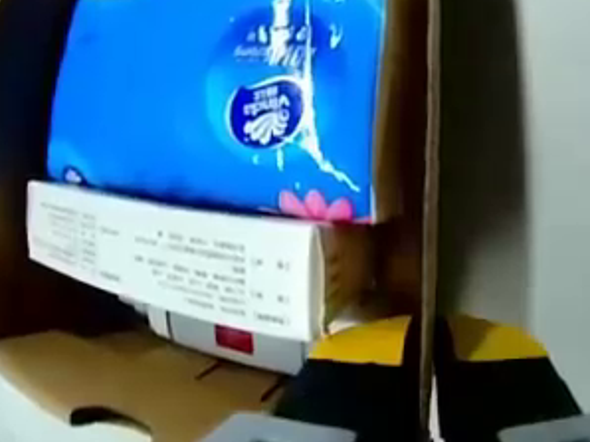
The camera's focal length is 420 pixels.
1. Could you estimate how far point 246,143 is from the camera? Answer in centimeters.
roughly 11 cm
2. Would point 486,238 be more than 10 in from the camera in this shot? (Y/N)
N
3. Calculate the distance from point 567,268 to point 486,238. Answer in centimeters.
roughly 3 cm
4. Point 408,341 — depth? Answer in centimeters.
roughly 9 cm
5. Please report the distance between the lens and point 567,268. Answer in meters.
roughly 0.13 m
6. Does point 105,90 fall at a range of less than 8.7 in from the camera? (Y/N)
Y
